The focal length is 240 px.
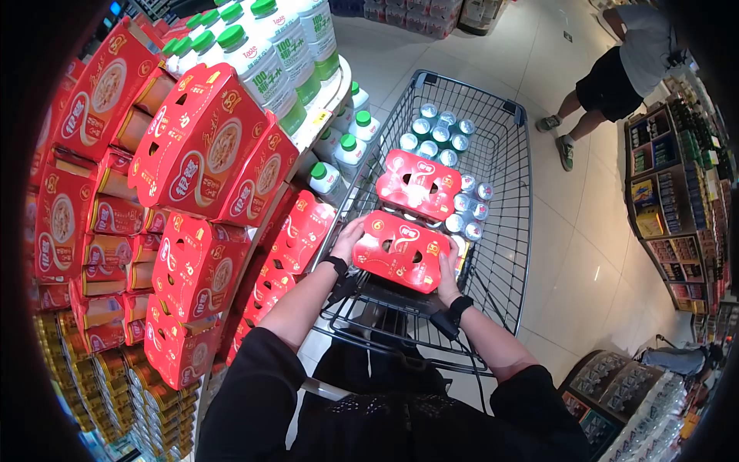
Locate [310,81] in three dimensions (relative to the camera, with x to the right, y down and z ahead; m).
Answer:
(-0.154, -0.328, 0.383)

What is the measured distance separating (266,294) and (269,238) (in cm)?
14.7

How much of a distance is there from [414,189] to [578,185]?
1686 millimetres

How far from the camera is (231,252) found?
35.4 cm

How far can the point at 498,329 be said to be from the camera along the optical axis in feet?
1.343

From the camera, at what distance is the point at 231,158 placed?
0.843ft

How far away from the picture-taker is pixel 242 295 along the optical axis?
57.2cm

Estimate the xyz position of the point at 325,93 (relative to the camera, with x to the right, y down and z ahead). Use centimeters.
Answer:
(-13.3, -32.9, 43.4)

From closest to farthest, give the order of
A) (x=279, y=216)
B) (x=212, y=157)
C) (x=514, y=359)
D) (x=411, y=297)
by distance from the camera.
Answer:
(x=212, y=157) < (x=514, y=359) < (x=279, y=216) < (x=411, y=297)

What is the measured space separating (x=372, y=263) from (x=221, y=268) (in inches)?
11.95

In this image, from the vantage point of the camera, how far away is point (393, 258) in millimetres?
500

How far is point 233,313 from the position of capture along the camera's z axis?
56.5cm

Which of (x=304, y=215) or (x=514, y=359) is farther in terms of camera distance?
(x=304, y=215)

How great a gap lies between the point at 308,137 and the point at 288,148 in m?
0.075

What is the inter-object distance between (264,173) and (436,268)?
1.263 feet

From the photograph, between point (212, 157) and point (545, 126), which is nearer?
point (212, 157)

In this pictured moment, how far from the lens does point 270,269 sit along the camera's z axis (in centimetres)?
56.2

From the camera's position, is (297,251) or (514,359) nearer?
(514,359)

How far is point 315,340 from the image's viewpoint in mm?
1352

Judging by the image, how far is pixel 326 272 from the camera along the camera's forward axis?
1.395ft

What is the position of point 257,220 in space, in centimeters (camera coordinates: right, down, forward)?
(-23.9, -4.2, 39.5)

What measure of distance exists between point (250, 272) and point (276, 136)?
0.407m

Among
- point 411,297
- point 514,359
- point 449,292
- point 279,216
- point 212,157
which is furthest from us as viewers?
point 411,297
